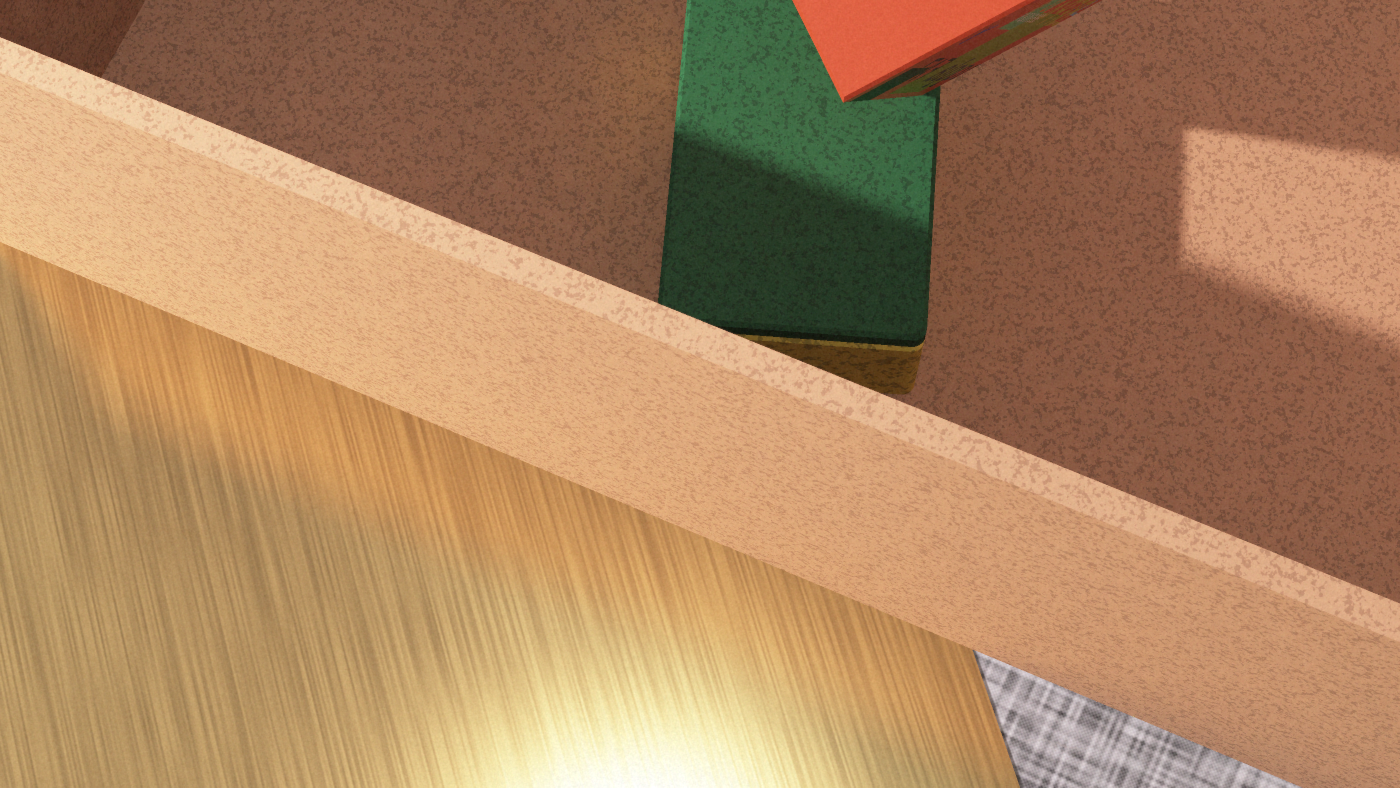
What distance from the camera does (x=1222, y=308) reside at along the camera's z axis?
52.4cm

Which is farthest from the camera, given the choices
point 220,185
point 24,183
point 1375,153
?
point 1375,153

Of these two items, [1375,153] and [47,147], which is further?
[1375,153]

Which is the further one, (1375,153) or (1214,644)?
(1375,153)

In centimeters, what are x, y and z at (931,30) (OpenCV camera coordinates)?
(4.2, -6.6, 41.7)

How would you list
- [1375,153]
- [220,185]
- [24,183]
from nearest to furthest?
1. [220,185]
2. [24,183]
3. [1375,153]

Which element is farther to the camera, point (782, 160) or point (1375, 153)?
point (1375, 153)

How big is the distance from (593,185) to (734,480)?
10.6 cm

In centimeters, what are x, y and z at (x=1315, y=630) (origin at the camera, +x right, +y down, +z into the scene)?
(10.6, 4.1, 39.2)

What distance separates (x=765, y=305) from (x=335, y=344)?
9.3cm

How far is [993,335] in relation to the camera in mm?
523

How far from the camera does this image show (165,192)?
44.3 centimetres

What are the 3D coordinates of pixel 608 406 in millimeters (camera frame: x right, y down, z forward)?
(-18, 2, 449)

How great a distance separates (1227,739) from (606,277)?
0.566 feet

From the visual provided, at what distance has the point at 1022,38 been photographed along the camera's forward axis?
0.48 meters

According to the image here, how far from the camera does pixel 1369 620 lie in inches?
14.99

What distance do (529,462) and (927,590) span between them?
0.325ft

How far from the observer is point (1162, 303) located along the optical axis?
1.721 ft

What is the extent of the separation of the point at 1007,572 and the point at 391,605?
146mm

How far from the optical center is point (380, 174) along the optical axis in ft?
1.76

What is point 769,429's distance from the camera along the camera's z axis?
0.42 metres

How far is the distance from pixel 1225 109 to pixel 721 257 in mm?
136

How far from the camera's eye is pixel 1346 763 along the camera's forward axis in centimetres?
46.0
